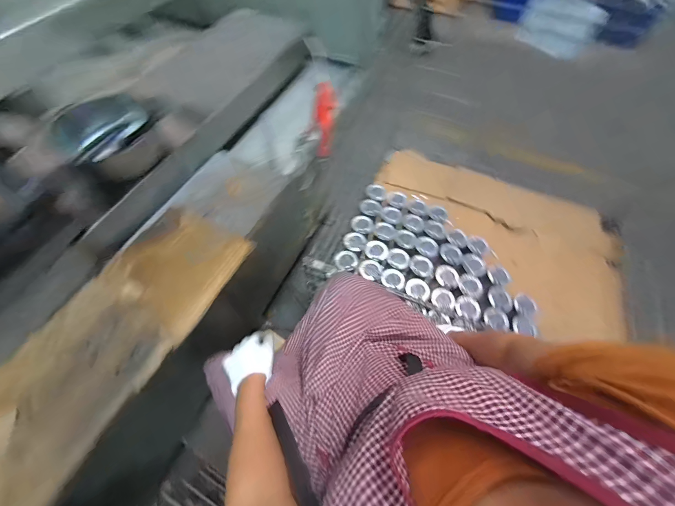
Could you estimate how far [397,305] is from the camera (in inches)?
23.07

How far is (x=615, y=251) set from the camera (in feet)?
4.142

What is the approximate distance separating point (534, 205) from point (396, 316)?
3.563 feet

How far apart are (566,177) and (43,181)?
1.978m

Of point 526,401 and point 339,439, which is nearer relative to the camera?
point 526,401

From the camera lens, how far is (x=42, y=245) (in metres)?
0.473

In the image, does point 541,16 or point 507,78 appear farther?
point 507,78

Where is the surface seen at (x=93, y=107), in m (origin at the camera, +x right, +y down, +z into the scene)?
(-0.467, -0.278, 0.550)

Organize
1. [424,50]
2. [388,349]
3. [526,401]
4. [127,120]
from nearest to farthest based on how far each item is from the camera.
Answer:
1. [526,401]
2. [388,349]
3. [127,120]
4. [424,50]

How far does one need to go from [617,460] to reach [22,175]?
0.764m

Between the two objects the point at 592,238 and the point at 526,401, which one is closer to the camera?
the point at 526,401

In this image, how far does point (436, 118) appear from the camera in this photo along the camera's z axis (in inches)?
68.30

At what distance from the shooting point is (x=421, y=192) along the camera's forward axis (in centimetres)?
148.1

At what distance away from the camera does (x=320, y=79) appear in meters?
0.832

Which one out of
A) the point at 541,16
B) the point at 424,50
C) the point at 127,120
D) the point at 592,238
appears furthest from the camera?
the point at 424,50

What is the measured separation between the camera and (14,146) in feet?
1.467

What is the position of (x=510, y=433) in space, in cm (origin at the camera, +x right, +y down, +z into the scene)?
(13.0, 13.6, 21.8)

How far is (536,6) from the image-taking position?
0.999m

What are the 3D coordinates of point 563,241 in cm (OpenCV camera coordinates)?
(98.5, -4.8, 126.8)

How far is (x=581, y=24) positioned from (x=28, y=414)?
168.0cm

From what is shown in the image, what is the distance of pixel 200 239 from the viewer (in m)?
0.531

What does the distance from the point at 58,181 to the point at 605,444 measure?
76.8 centimetres

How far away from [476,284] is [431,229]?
0.286 metres
